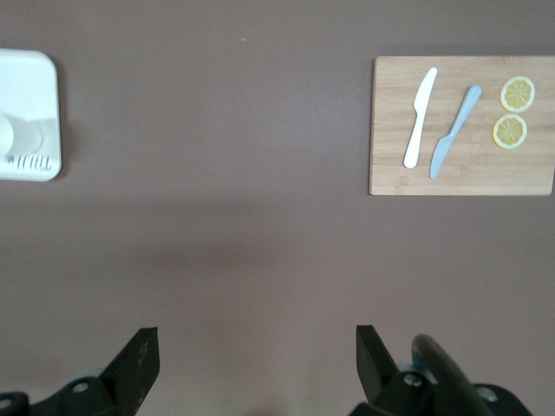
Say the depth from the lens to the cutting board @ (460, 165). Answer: Approximately 60.1 centimetres.
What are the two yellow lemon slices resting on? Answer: The lemon slices are on the wooden board, next to the knives.
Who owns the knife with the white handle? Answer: Can't tell from the photo.
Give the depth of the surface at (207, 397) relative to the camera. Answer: The depth is 68.8 centimetres.
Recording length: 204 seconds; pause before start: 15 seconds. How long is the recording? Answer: The recording is 204 seconds long.
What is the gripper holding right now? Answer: Nothing, it's empty.
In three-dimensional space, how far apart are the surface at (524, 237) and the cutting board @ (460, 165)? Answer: 19.6 centimetres
